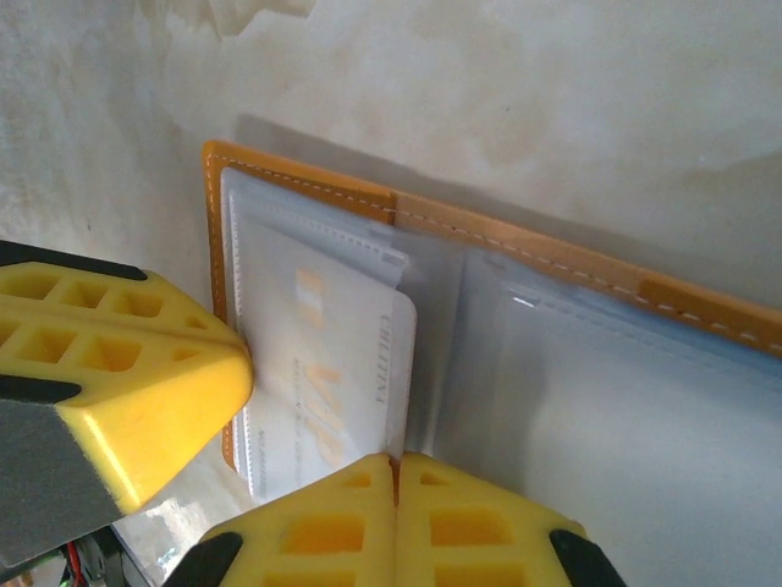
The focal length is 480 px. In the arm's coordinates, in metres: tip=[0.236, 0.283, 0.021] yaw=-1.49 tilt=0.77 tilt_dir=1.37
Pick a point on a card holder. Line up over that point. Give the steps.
Card holder: at (601, 385)
Spot straight below the gripper: (431, 455)
Offset right in the image ≈ 0.033 m
Offset up in the image ≈ 0.026 m
Image right, in the arm's axes = (cos(yaw), sin(yaw)) = (cos(-1.49), sin(-1.49)) = (0.081, -0.997)
Image up, in the arm's axes = (-sin(yaw), cos(yaw)) = (0.997, 0.081)
Move = offset right · image right + offset up · image up = 0.033 · (0.081, -0.997) + 0.026 · (0.997, 0.081) = (0.029, -0.031) m
Target = tip + move = (0.236, 0.283) + (0.029, -0.031) = (0.265, 0.252) m
Distance to move = √(0.029² + (-0.031)²) = 0.042 m
Lined up before the move (within 0.02 m)? 0.042 ≥ 0.02, so no
